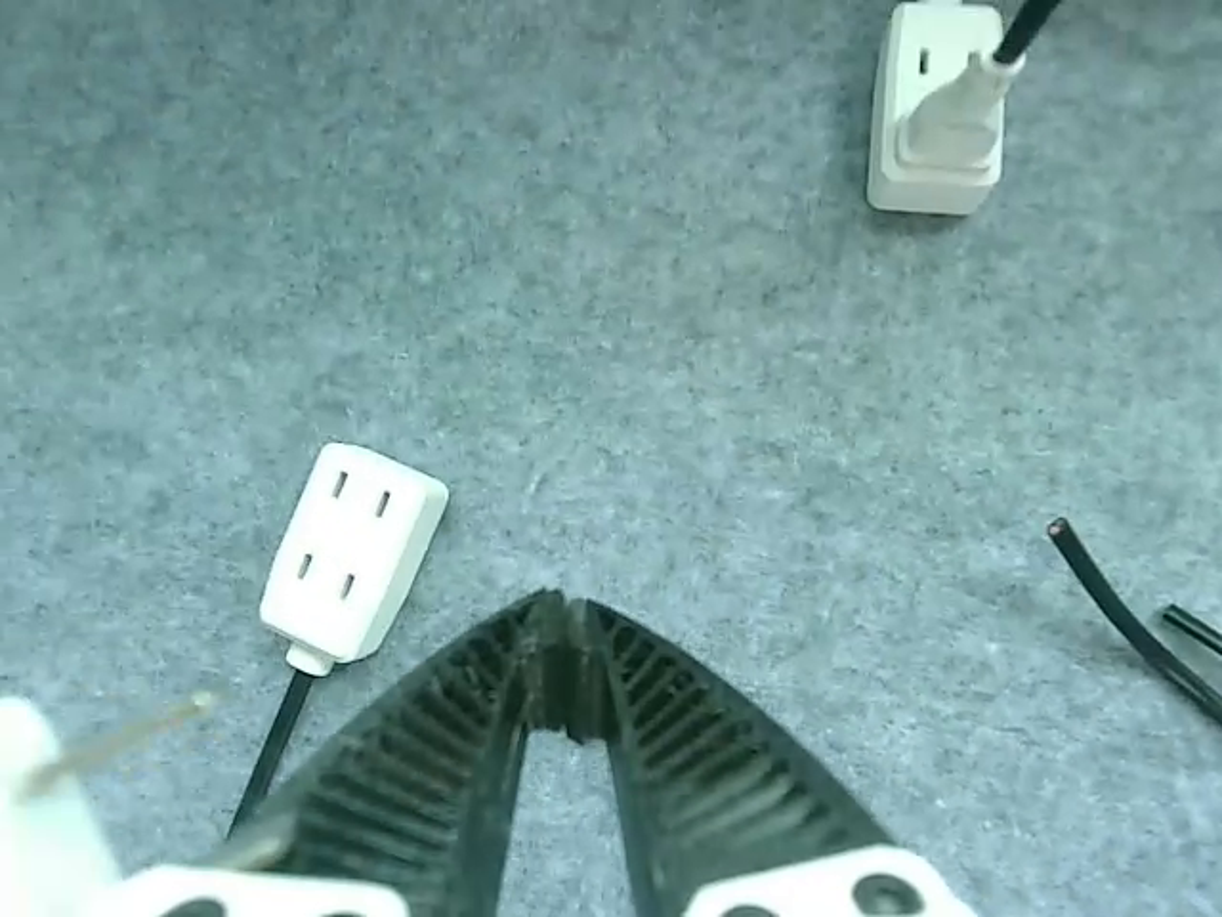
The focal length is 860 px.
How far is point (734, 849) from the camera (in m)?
0.08
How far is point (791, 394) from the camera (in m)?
0.23
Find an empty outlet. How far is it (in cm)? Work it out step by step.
Pixel: (354, 553)
Opposite edges: (300, 668), (390, 459)
Size in the image = √((390 − 300)² + (668 − 459)²) = 228 px
Actual size ≈ 5.7 cm
Depth = focal length × actual size / size in the image = 860 × 5.7 / 228 = 21.5 cm
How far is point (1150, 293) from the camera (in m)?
0.23
